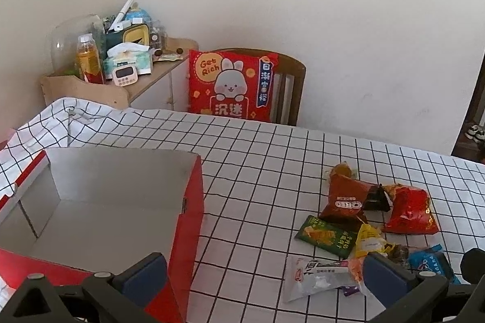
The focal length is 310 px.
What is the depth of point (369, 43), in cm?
109.4
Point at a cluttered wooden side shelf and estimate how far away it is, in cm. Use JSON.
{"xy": [154, 75], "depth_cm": 89.6}
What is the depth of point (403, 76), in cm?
114.7
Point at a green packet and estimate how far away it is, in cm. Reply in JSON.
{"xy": [323, 237], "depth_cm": 43.3}
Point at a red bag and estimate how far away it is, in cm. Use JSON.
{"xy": [412, 212], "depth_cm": 43.3}
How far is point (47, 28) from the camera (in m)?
0.68
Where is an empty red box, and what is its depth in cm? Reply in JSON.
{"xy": [105, 212], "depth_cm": 44.8}
